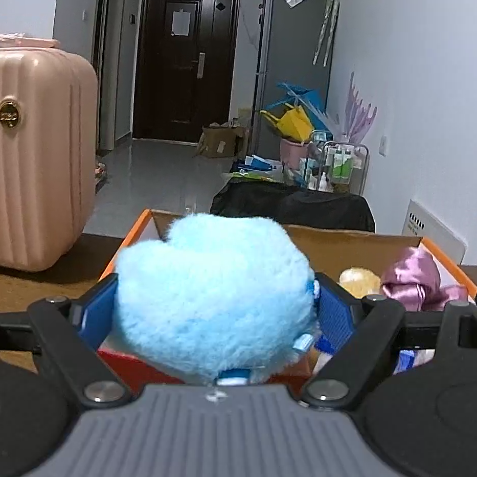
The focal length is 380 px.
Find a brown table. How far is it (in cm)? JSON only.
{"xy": [25, 284], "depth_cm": 36.0}
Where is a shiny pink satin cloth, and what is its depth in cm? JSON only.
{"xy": [414, 272], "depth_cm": 29.1}
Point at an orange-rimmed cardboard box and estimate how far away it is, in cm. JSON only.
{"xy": [138, 228], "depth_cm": 36.1}
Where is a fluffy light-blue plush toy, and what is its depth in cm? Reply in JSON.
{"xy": [216, 299], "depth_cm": 12.0}
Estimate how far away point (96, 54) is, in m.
3.364
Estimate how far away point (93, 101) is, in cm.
42.3
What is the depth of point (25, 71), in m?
0.301
